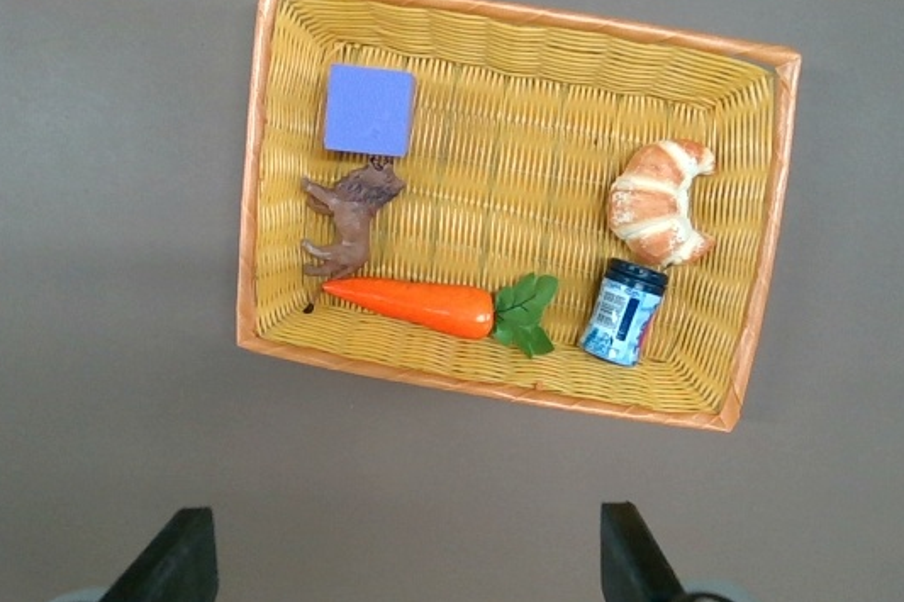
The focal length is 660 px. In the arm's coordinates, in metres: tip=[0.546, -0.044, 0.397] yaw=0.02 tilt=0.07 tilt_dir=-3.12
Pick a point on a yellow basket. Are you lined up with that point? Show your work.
Yellow basket: at (538, 102)
Where the gripper would land: (468, 296)
Gap right in the picture ~ 0.058 m
Gap up in the picture ~ 0.156 m
Picture right, in the arm's axes = (cos(yaw), sin(yaw)) = (cos(0.02), sin(0.02)) = (1.000, 0.020)
Picture up, in the arm's axes = (-sin(yaw), cos(yaw)) = (-0.020, 1.000)
Move = gap right * picture right + gap up * picture up = 0.058 * (1.000, 0.020) + 0.156 * (-0.020, 1.000) = (0.055, 0.157) m
New position = tip + move = (0.546, -0.044) + (0.055, 0.157) = (0.601, 0.113) m
Length of the move = sqrt(0.055**2 + 0.157**2) = 0.166 m
Lined up (within 0.02 m)? 0.166 >= 0.02, so no
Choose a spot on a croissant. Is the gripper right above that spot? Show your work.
Croissant: at (650, 192)
Where the gripper would land: (468, 296)
Gap right in the picture ~ 0.140 m
Gap up in the picture ~ 0.081 m
Picture right, in the arm's axes = (cos(yaw), sin(yaw)) = (cos(0.02), sin(0.02)) = (1.000, 0.020)
Picture up, in the arm's axes = (-sin(yaw), cos(yaw)) = (-0.020, 1.000)
Move = gap right * picture right + gap up * picture up = 0.140 * (1.000, 0.020) + 0.081 * (-0.020, 1.000) = (0.138, 0.084) m
New position = tip + move = (0.546, -0.044) + (0.138, 0.084) = (0.684, 0.040) m
Length of the move = sqrt(0.138**2 + 0.084**2) = 0.162 m
Lined up (within 0.02 m)? 0.162 >= 0.02, so no
